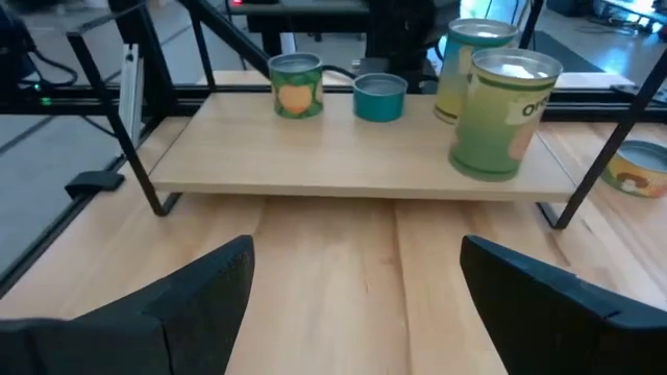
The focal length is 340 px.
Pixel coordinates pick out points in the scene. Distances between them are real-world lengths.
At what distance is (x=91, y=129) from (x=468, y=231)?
0.532 meters

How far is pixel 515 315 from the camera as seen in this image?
0.081 meters

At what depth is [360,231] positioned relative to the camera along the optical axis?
1.078ft

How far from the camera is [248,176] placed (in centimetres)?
32.9

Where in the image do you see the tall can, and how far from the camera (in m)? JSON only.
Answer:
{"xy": [502, 113], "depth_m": 0.270}

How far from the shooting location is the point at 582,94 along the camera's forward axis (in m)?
0.507

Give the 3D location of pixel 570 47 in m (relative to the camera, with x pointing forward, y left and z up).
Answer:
(2.987, -2.136, 1.276)

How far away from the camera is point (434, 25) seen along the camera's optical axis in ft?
1.335

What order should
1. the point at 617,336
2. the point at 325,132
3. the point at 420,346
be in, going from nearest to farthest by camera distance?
the point at 617,336 < the point at 420,346 < the point at 325,132

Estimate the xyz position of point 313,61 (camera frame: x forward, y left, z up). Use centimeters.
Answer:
(41.1, 2.2, 15.6)

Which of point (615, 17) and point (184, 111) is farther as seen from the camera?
point (615, 17)

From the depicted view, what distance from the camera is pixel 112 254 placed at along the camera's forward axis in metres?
0.314

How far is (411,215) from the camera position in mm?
345

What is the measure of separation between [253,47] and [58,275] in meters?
0.342

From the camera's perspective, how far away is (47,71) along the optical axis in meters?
0.558

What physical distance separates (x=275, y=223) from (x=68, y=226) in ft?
0.699

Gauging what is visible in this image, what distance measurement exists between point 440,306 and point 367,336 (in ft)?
0.209
